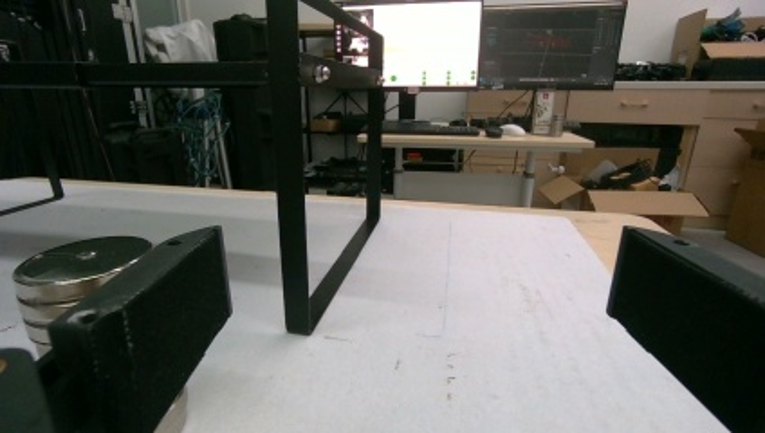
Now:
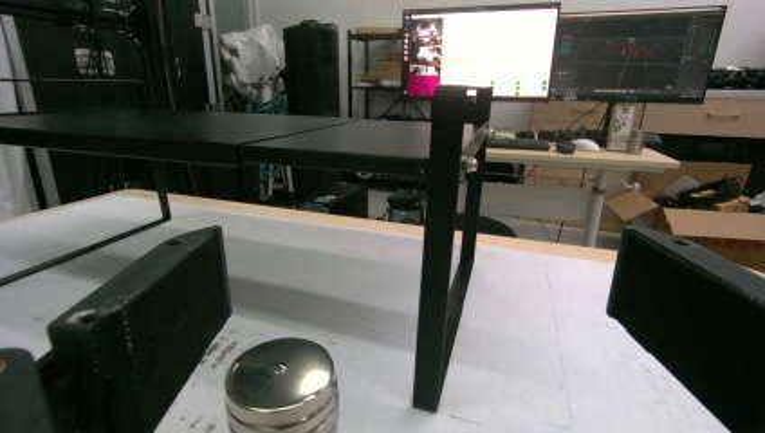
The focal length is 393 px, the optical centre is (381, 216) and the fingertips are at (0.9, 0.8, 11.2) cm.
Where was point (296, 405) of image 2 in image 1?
[99, 275]
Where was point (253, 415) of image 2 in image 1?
[37, 290]
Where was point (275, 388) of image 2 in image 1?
[72, 267]
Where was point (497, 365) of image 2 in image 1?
[382, 294]
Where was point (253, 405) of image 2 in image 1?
[39, 279]
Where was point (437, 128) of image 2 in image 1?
[272, 23]
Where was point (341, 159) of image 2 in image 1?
[193, 70]
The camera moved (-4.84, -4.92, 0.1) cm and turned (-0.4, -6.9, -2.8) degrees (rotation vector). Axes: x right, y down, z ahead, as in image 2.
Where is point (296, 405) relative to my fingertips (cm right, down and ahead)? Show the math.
Same point in image 1: (99, 275)
Lens distortion: small
With the camera's turn undone = (99, 275) rotated by (0.4, 6.9, 2.8) degrees = (163, 256)
Shift in y = 256 − 405 = -149 px
Pixels from centre = 256 − 216 = 40 px
Depth = (focal length × move down − pixels from centre × move ahead) / shift = (393 × (-4.92) − 40 × 0.1) / (-149) = (-1933.56 − 4) / (-149) = -1937.56 / (-149) = 13.0 cm
Right of the camera = (x − centre x) × depth / focal length = (296 − 381) × 13.0 / 393 = -2.8 cm
Down from the camera = (y − centre y) × depth / focal length = (405 − 216) × 13.0 / 393 = 6.3 cm
Offset = (right, down, depth) − fingertips = (-2.8, 6.3, 13.0) − (0.9, 0.8, 11.2) = (-3.7, 5.5, 1.8) cm
Between the fingers? no
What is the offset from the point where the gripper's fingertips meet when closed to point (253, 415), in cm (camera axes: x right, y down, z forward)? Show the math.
Same point in image 1: (37, 290)
Lens distortion: small
With the camera's turn undone = (37, 290) rotated by (0.4, 6.9, 2.8) degrees = (111, 266)
Shift in y = 266 − 415 = -149 px
Pixels from centre = 266 − 216 = 50 px
Depth = (focal length × move down − pixels from centre × move ahead) / shift = (393 × (-4.92) − 50 × 0.1) / (-149) = (-1933.56 − 5) / (-149) = -1938.56 / (-149) = 13.0 cm
Right of the camera = (x − centre x) × depth / focal length = (253 − 381) × 13.0 / 393 = -4.2 cm
Down from the camera = (y − centre y) × depth / focal length = (415 − 216) × 13.0 / 393 = 6.6 cm
Offset = (right, down, depth) − fingertips = (-4.2, 6.6, 13.0) − (0.9, 0.8, 11.2) = (-5.1, 5.8, 1.8) cm
Between the fingers? no
